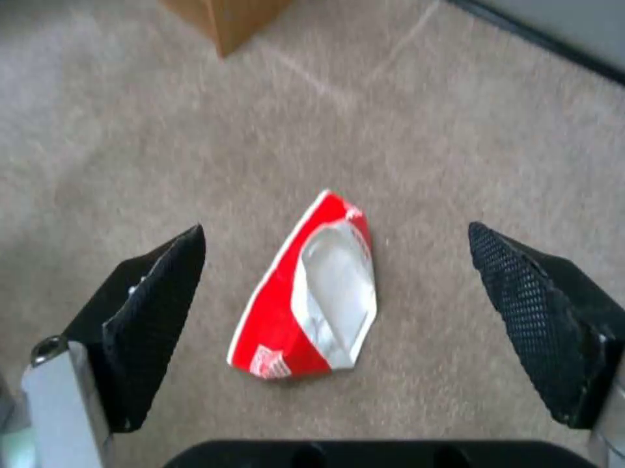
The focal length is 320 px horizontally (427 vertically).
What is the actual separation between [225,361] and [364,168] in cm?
21.5

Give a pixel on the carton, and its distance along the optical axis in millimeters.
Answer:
[313, 292], 252 millimeters

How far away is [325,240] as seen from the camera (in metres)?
0.263

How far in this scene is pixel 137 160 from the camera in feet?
1.220

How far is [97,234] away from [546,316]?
0.383m

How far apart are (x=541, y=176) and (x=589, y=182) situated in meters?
0.052

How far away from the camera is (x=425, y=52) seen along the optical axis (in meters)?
0.449

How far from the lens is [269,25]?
18.77 inches

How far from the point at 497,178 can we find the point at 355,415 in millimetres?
256

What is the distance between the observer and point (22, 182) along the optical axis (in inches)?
14.14

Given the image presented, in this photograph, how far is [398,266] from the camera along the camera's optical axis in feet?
1.032

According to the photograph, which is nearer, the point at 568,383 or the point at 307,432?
the point at 568,383

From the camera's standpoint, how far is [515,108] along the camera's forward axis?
0.403 metres

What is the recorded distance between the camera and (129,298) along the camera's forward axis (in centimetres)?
8.2

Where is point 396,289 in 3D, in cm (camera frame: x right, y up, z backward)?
(7.9, -4.1, -30.5)

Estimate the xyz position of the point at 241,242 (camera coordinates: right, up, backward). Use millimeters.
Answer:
(-75, -8, -327)

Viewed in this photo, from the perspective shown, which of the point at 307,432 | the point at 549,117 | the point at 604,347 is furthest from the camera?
the point at 549,117

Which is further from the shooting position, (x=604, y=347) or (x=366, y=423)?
(x=366, y=423)
